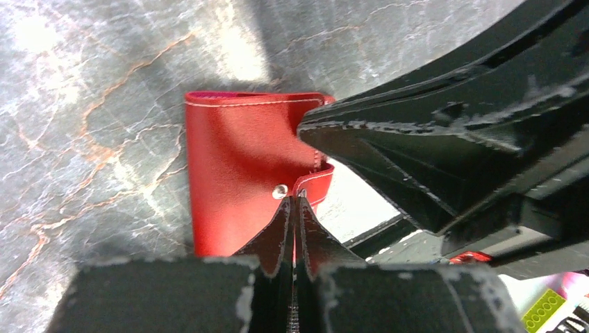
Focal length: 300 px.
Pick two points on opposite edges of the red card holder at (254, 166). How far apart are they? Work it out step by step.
Physical size: about 8.0 cm
Opposite edges: (188, 173), (332, 173)
Size in pixels = 332 - 188 = 144 px
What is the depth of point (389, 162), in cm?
12.2
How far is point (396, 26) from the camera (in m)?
0.17
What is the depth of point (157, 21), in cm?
11.9
